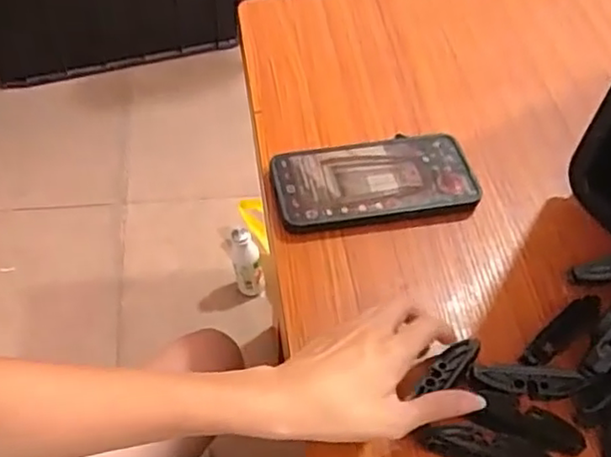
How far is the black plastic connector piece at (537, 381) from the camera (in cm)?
41.5
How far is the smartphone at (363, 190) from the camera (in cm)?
52.3
